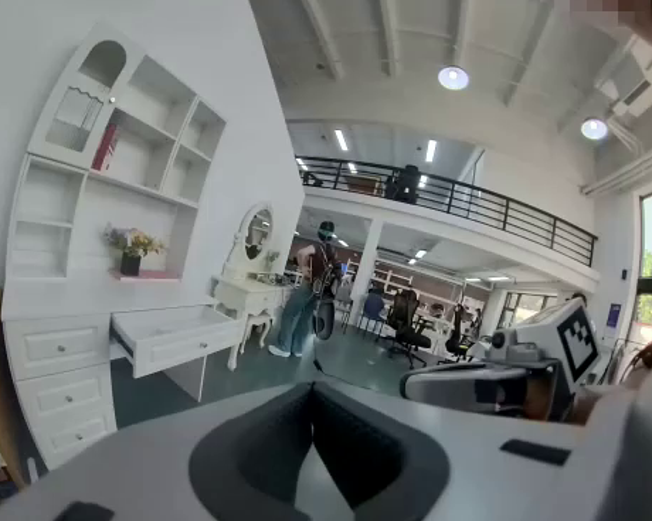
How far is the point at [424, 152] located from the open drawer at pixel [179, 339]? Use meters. 6.51
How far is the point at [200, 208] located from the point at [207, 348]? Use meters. 0.92
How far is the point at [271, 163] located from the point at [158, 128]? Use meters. 1.43
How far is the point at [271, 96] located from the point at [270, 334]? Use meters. 2.66
